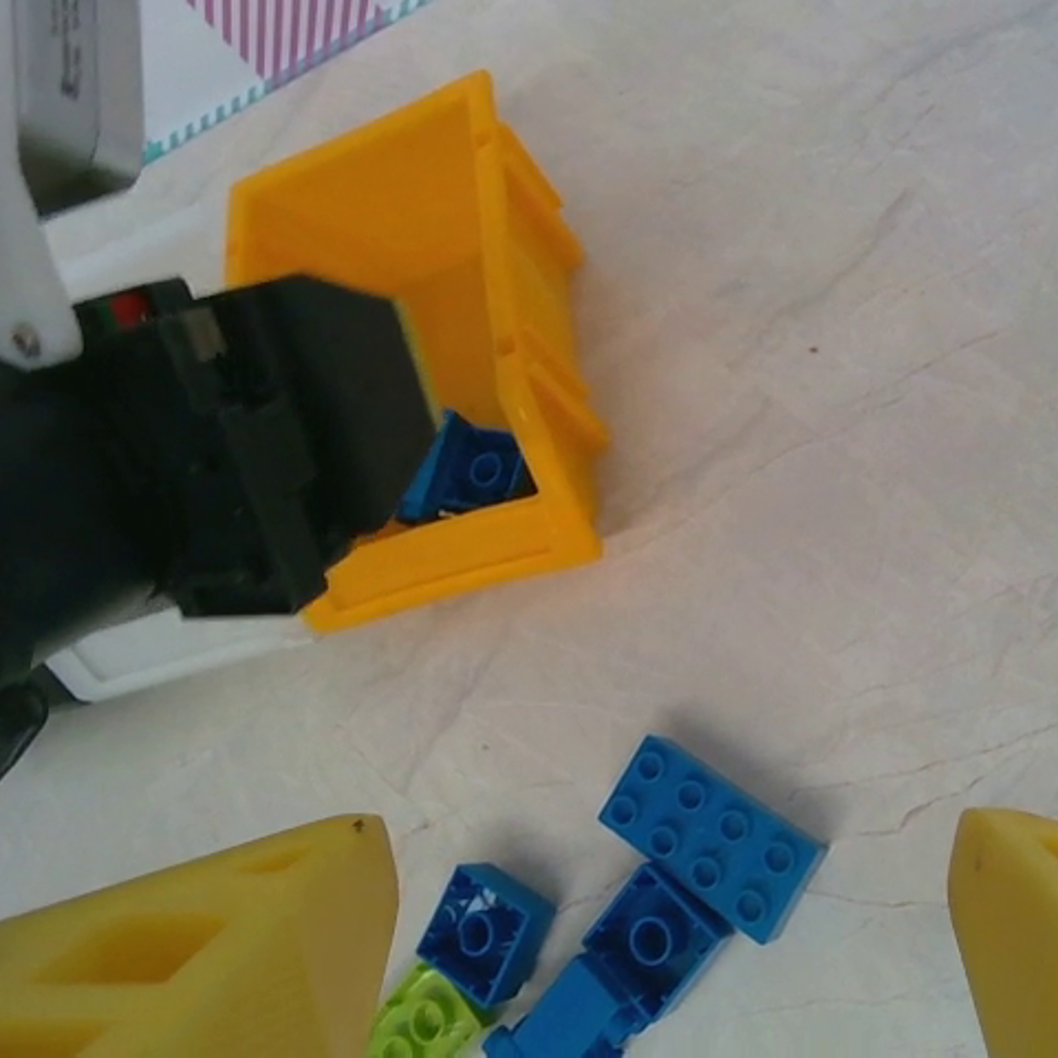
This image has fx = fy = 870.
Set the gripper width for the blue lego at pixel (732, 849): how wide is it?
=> about 0.032 m
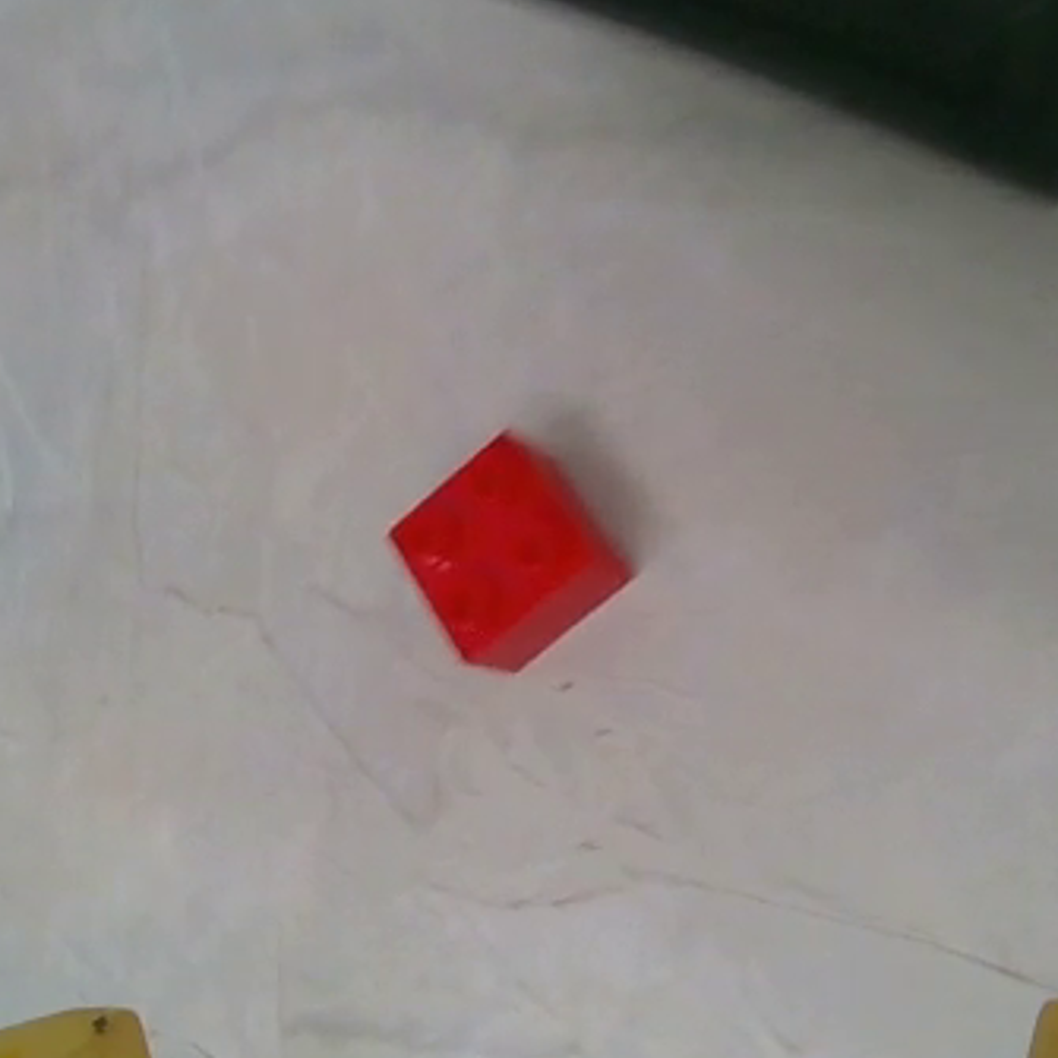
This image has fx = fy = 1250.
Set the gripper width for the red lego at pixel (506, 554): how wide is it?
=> about 0.033 m
